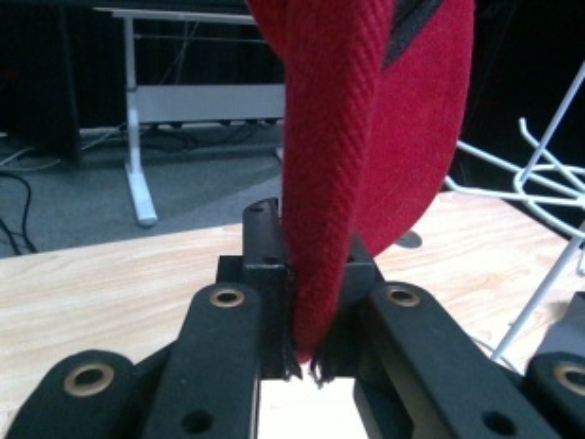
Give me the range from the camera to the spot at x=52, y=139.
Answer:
147.8 centimeters
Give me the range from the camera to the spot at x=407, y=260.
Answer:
53.7 centimeters
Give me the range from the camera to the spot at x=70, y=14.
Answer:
159.6 centimeters
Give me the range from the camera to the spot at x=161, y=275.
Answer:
43.4 centimeters
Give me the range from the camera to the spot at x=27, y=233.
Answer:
130.2 centimeters
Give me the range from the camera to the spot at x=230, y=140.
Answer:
214.2 centimeters
